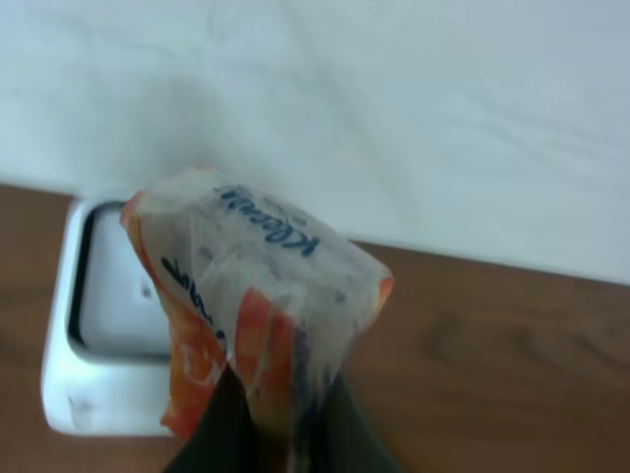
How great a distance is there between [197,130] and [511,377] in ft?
1.04

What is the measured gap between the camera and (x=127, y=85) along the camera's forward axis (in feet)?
0.83

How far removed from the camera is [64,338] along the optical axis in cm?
20.6

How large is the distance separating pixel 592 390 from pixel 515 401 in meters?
0.09

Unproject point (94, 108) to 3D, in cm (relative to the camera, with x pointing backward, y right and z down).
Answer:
(-26.5, -13.7, -8.0)

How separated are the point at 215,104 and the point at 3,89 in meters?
0.13

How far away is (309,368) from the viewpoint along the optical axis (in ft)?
0.23

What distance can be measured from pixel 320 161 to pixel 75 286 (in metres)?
0.18

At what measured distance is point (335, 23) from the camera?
237 millimetres

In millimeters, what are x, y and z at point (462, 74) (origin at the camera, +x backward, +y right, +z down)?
(-271, 87, -96)

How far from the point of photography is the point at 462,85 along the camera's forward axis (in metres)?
0.28

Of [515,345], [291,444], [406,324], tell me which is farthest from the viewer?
[515,345]

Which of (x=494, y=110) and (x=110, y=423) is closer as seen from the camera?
(x=110, y=423)

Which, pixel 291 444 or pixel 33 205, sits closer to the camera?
pixel 291 444

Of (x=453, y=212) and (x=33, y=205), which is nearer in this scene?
(x=33, y=205)

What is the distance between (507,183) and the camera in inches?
13.91

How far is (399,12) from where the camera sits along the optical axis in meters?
0.24

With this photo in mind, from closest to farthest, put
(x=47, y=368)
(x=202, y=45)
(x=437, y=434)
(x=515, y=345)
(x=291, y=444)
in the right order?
(x=291, y=444)
(x=47, y=368)
(x=202, y=45)
(x=437, y=434)
(x=515, y=345)

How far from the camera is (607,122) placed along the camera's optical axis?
1.021ft

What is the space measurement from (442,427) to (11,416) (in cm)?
28.2

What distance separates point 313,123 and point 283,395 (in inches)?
9.55

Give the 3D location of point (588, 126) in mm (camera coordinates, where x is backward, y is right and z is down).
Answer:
(-313, 184, -74)

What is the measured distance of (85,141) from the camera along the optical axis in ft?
0.93
